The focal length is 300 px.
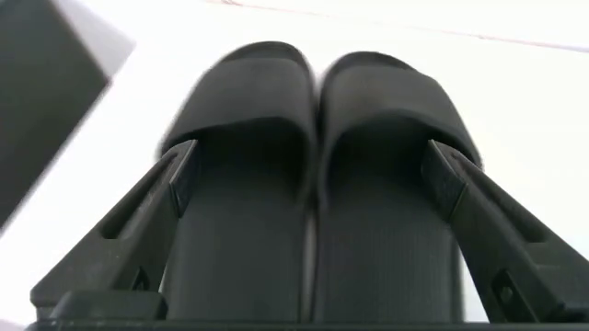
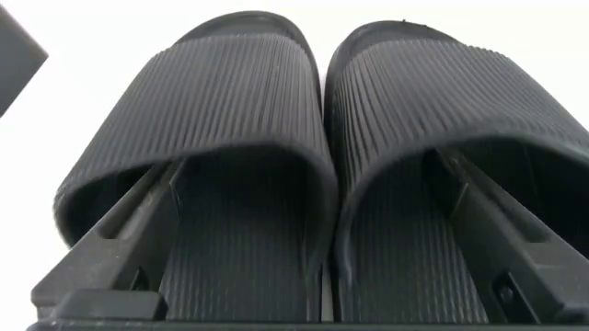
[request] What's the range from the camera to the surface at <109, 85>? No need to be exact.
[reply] 9 inches.
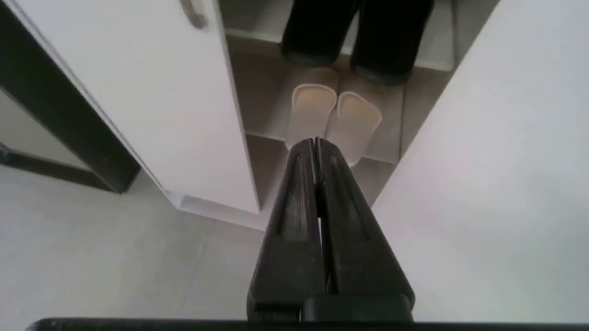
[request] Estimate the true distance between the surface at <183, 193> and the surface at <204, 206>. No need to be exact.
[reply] 4 inches.
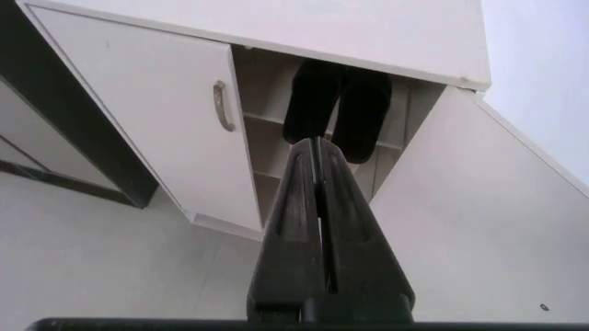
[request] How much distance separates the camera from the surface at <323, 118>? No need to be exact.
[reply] 22 inches.
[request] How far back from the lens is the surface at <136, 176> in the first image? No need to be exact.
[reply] 10 inches.
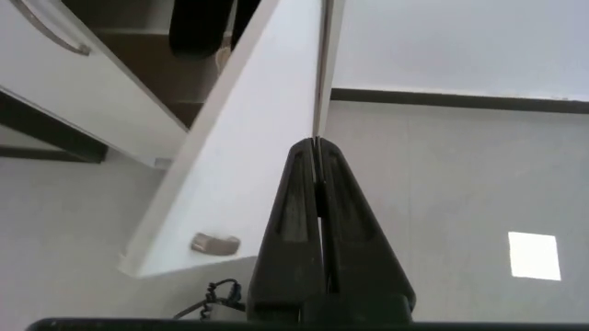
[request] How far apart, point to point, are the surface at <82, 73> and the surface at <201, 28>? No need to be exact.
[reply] 8 inches.
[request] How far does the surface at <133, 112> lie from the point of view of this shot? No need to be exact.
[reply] 24 inches.
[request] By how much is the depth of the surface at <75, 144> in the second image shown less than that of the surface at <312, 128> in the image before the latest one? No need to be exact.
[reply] 13 inches.
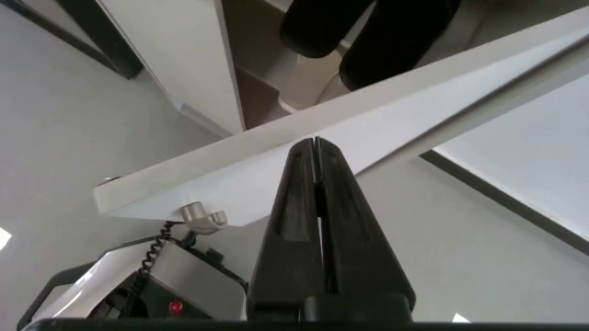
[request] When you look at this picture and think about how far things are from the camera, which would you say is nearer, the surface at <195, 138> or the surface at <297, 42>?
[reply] The surface at <297, 42>.
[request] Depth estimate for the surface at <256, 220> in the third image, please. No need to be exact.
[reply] 35 inches.
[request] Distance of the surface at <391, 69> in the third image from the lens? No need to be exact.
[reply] 15 inches.
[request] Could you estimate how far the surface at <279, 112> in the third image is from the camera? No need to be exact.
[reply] 24 inches.
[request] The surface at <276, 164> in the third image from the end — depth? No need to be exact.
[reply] 29 inches.
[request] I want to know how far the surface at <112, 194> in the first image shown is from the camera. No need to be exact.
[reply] 10 inches.
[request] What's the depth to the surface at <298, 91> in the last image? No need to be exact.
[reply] 22 inches.
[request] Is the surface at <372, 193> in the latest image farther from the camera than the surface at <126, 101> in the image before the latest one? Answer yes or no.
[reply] Yes.
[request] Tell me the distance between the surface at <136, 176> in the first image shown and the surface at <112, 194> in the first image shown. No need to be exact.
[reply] 1 inch.
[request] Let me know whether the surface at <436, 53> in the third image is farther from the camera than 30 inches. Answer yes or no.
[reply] No.
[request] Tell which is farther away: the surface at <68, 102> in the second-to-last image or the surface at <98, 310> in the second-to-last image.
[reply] The surface at <98, 310> in the second-to-last image.
